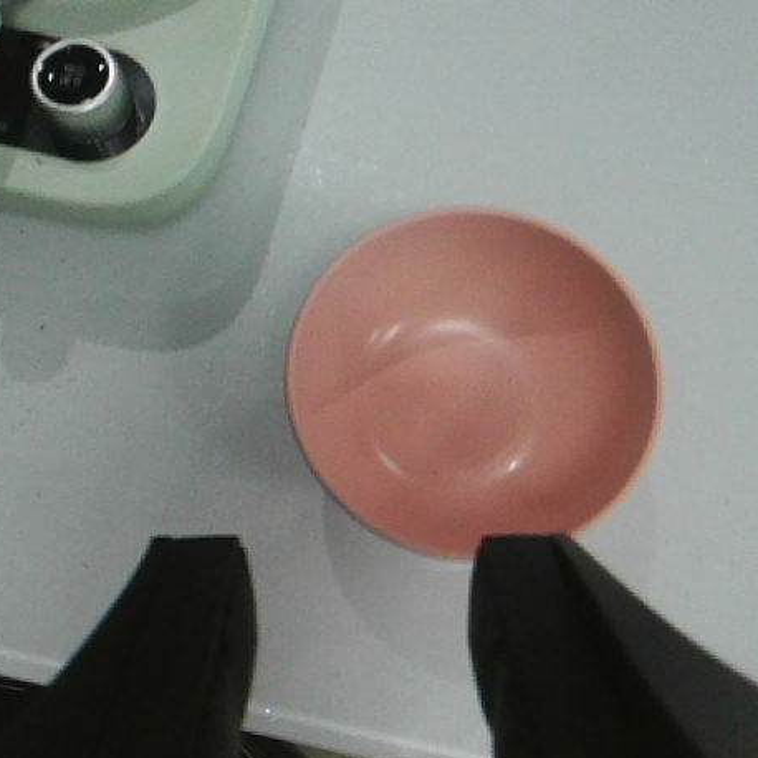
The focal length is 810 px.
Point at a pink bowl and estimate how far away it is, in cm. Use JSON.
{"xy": [474, 373], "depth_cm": 33.9}
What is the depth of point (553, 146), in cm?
38.1
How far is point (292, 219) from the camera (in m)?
0.37
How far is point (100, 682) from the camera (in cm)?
8.0
